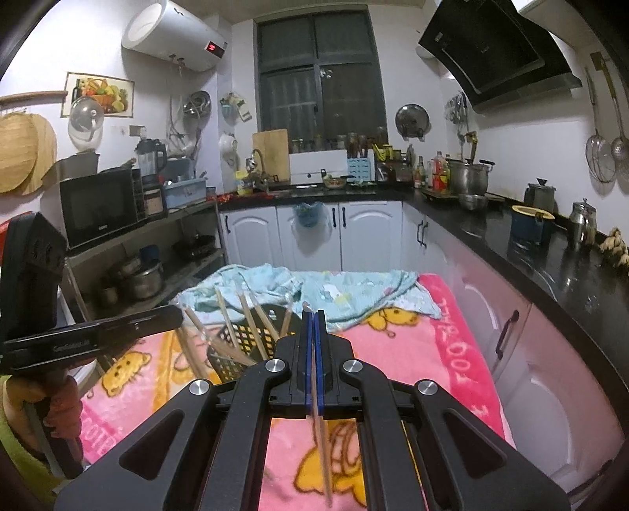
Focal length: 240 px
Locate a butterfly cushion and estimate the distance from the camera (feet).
no butterfly cushion visible
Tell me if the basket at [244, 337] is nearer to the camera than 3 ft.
yes
